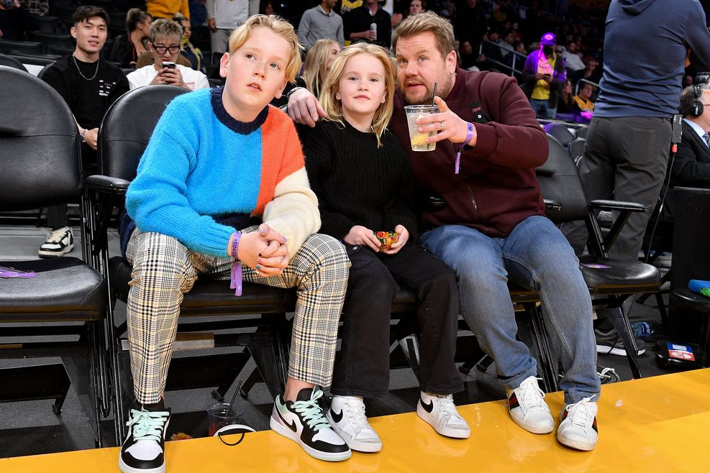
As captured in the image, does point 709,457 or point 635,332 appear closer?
point 709,457

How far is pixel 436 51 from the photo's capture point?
2.30m

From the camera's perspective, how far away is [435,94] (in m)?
2.10

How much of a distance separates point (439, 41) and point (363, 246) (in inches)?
32.0

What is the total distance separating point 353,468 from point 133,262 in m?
0.80

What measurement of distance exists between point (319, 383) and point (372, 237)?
0.48 meters

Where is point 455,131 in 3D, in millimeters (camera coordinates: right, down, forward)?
(304, -318, 1969)

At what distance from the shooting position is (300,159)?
2002 millimetres

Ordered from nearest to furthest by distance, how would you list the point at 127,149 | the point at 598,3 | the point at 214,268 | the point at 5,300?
the point at 5,300 < the point at 214,268 < the point at 127,149 < the point at 598,3

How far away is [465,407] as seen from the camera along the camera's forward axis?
2092 mm

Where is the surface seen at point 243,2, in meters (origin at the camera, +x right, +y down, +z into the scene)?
(-1.15, -2.41, 6.72)

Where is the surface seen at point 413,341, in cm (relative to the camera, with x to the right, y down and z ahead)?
(24, 43, 263)

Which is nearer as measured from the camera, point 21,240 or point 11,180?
point 11,180

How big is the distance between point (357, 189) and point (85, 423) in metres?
1.15

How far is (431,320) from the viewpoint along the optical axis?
191 cm

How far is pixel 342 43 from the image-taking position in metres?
7.06

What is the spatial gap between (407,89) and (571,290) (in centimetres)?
91

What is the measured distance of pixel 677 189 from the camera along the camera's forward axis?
11.1 feet

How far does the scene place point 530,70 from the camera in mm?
8391

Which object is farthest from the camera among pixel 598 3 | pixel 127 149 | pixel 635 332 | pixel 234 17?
pixel 598 3

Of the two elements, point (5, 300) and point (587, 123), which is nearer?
point (5, 300)

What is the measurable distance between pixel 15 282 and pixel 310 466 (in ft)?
2.90

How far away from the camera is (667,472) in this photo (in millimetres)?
1826
